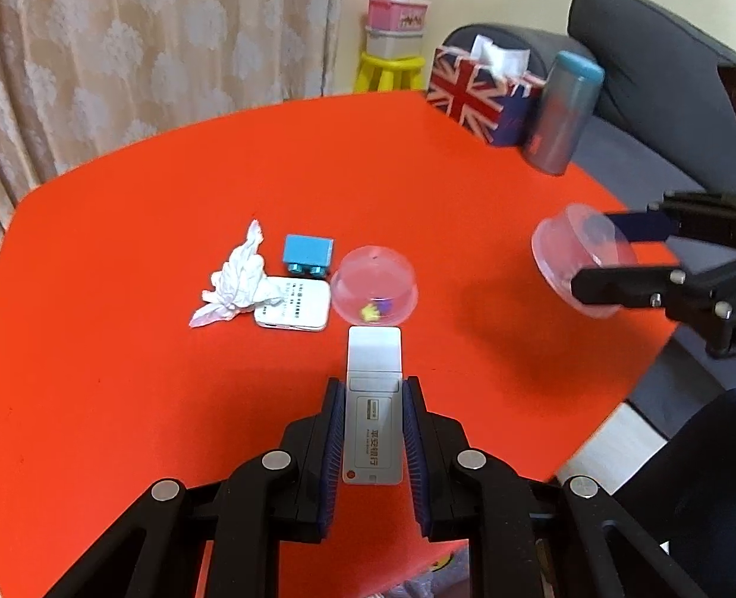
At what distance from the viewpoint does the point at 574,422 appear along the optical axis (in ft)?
0.68

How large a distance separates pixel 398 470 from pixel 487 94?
0.45 meters

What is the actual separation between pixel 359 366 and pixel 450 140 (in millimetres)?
397

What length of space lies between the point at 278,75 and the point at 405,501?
1322 millimetres

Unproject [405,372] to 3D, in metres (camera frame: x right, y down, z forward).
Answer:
(0.023, 0.046, 0.223)

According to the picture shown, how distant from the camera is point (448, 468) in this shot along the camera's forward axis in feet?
0.25

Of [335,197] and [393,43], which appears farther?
[393,43]

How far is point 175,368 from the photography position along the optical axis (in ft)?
0.68

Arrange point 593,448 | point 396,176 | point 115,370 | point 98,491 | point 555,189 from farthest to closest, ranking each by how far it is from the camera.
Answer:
point 593,448 → point 555,189 → point 396,176 → point 115,370 → point 98,491

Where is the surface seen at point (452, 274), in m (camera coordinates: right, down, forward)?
(0.065, -0.019, 0.279)

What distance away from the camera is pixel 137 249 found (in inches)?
10.55

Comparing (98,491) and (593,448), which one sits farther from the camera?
(593,448)

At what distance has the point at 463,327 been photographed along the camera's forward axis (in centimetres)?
24.9

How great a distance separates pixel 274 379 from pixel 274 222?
14.5 cm

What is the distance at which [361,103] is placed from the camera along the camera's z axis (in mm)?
483

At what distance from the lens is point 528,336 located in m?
0.25

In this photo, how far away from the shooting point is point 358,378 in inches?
4.84

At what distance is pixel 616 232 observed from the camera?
160 millimetres

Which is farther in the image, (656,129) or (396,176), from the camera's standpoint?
(656,129)

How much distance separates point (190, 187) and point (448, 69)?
383 mm

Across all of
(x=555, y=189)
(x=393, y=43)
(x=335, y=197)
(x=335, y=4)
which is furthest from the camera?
(x=393, y=43)

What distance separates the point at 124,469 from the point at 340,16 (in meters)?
1.58

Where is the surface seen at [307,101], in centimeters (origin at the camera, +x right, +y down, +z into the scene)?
(-8.9, -28.7, 47.3)
